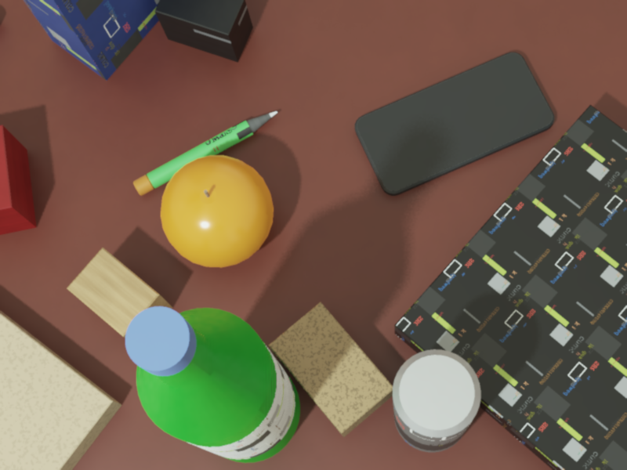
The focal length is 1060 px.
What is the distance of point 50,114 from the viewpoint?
0.85m

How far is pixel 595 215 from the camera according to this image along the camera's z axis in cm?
75.8

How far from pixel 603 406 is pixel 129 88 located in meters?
0.44

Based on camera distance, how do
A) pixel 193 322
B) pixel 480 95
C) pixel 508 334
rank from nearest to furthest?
pixel 193 322 → pixel 508 334 → pixel 480 95

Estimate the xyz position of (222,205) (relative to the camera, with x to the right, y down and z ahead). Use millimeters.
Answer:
(-63, -21, 741)

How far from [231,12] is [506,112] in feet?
0.73

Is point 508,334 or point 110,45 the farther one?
point 110,45

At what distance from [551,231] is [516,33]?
177mm

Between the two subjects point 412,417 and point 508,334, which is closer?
point 412,417

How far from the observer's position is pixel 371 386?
74.0 cm

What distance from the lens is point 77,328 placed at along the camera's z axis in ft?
2.63

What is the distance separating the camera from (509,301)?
74.6cm

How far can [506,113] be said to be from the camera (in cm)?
81.3

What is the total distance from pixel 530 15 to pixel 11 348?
0.47 metres

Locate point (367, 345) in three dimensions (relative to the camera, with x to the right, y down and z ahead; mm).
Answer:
(40, 82, 782)

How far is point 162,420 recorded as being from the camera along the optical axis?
22.87 inches

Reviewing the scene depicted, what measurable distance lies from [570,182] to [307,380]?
0.24 m

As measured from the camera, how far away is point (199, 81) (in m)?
0.85

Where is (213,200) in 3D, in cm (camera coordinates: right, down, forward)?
(-7.0, -2.4, 74.1)

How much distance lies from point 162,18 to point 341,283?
24.8 centimetres

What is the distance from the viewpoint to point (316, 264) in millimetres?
801

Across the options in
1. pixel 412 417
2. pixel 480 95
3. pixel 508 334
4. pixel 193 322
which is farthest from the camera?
pixel 480 95
